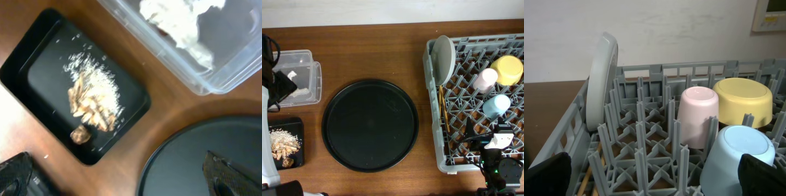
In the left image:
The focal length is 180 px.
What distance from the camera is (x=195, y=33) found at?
12.03 inches

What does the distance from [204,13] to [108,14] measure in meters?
0.178

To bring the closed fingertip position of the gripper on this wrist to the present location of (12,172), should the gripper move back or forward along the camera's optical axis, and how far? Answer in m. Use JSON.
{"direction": "back", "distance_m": 0.021}

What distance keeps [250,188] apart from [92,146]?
0.338 m

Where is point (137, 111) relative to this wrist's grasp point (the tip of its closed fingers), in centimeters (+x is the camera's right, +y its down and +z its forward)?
(1.9, -0.7, 25.9)

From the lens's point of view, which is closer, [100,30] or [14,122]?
[100,30]

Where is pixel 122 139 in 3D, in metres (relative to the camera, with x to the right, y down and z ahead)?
(-0.017, 0.084, 0.362)

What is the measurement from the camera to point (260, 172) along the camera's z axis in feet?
1.109

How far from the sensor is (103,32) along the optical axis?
35.1 cm

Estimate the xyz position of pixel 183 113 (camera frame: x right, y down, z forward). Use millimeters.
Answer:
(100, 30, 347)

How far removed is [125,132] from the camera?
350 mm

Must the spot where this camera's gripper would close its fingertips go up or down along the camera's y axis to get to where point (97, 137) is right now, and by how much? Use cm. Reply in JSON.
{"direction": "down", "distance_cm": 4.9}

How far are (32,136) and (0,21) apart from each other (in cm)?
26.7

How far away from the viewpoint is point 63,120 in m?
0.371

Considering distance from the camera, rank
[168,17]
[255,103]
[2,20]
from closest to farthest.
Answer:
1. [168,17]
2. [255,103]
3. [2,20]

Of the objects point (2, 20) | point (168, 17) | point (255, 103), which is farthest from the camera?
point (2, 20)

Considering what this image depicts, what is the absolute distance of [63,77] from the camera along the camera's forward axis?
1.194 feet

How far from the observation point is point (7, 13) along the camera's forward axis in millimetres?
369

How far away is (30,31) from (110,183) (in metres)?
0.350

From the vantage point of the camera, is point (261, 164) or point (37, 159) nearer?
point (261, 164)

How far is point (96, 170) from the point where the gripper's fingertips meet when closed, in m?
0.311

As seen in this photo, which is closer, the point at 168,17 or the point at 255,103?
the point at 168,17

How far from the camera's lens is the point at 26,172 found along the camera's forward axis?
8.6 centimetres

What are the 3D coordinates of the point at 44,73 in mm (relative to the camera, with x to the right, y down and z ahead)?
(-187, -53, 368)

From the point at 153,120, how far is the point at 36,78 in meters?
0.264

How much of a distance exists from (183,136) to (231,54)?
0.173 m

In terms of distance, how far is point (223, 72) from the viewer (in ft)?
1.090
